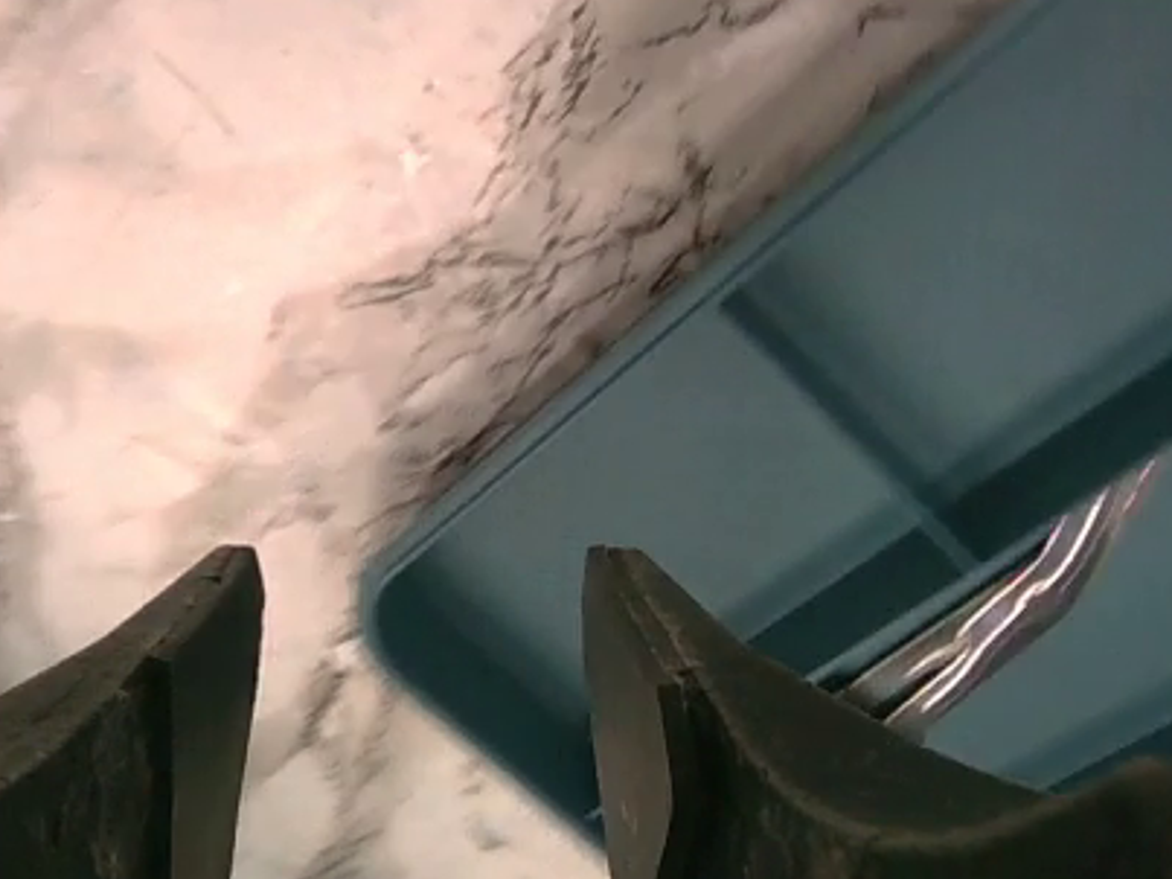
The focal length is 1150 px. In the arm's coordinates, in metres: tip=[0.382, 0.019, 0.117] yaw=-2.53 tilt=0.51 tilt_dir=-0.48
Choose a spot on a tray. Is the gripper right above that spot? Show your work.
Tray: pixel (1103, 248)
Spot straight below the gripper: (548, 323)
Gap right in the picture ≈ 0.102 m
Gap up in the picture ≈ 0.021 m
Picture right, in the arm's axes = (cos(yaw), sin(yaw)) = (cos(-2.53), sin(-2.53)) = (-0.819, -0.574)
Picture up, in the arm's axes = (-sin(yaw), cos(yaw)) = (0.574, -0.819)
Move = gap right × picture right + gap up × picture up = 0.102 × (-0.819, -0.574) + 0.021 × (0.574, -0.819) = (-0.071, -0.076) m
Goal = tip + move = (0.382, 0.019) + (-0.071, -0.076) = (0.311, -0.057) m
Distance to move = √((-0.071)² + (-0.076)²) = 0.104 m
Lined up (within 0.02 m)? 0.104 ≥ 0.02, so no
